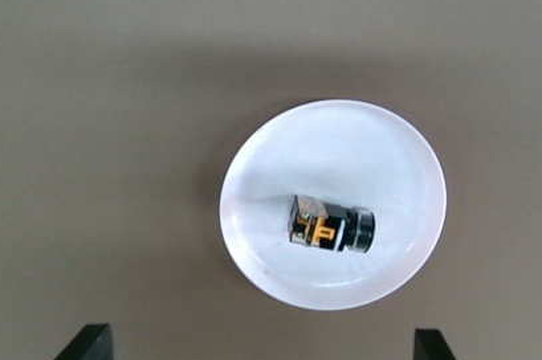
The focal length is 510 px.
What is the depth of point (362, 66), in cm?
40.1
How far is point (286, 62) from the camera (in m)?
0.396
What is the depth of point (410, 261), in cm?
44.0
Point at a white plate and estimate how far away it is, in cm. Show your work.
Pixel: (338, 151)
Edge pixels: (220, 205), (445, 205)
Size in pixels = 445 - 220 = 225 px
Actual size ≈ 18.4 cm
Distance from the camera = focal length · actual size / size in pixels = 510 · 18.4 / 225 = 41.7 cm
